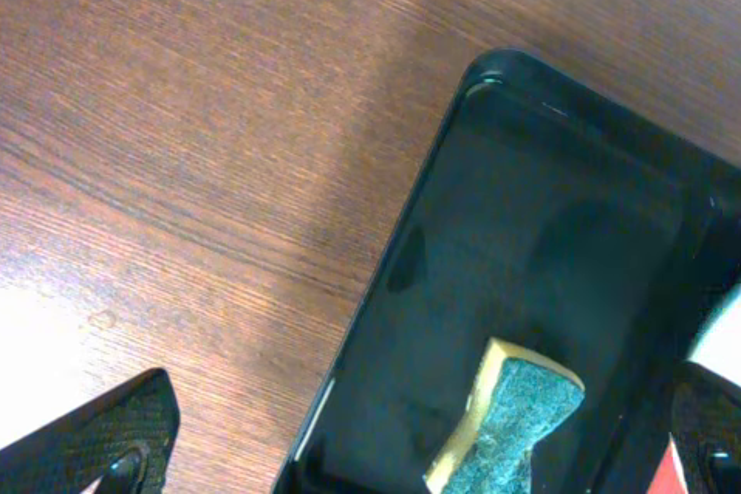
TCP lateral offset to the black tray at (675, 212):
Right: 152 mm
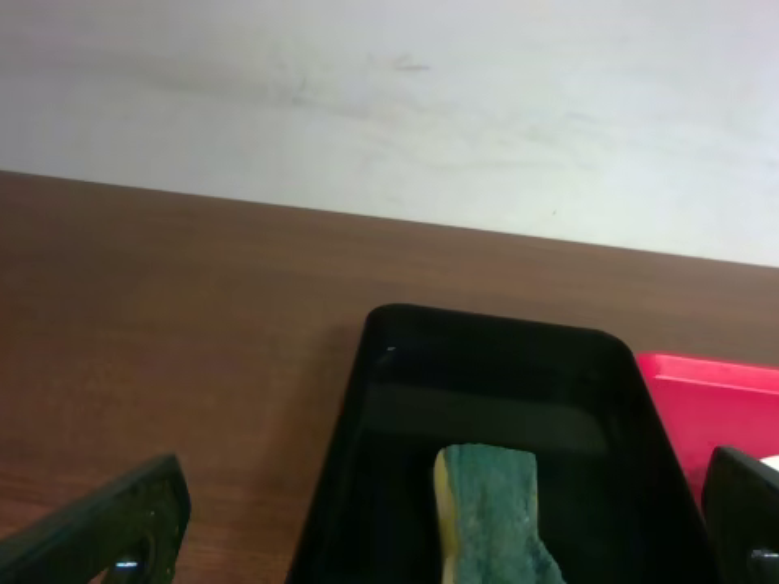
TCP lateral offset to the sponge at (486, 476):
Right: 19 mm
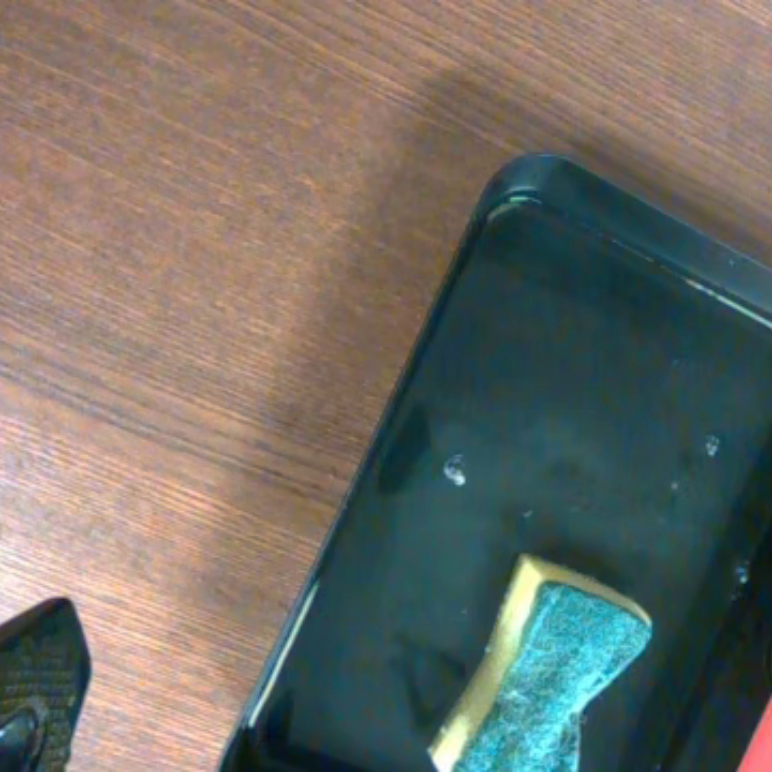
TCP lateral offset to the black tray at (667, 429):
Right: 102 mm
